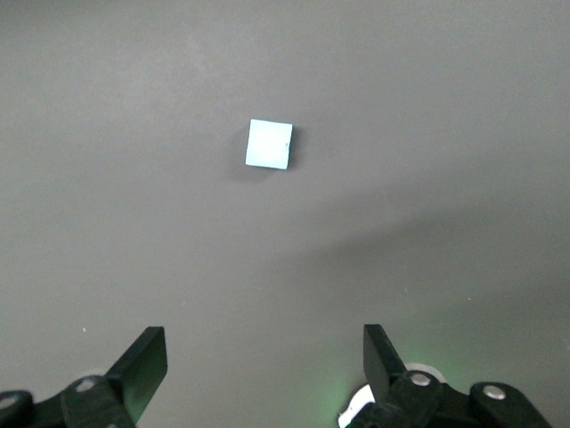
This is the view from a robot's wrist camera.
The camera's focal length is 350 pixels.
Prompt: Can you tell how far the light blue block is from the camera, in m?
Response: The light blue block lies at roughly 0.48 m from the camera.

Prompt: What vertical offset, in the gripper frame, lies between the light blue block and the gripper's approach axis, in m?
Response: In the wrist view, the vertical jog that puts the tool tip in line with the light blue block is 0.14 m up.

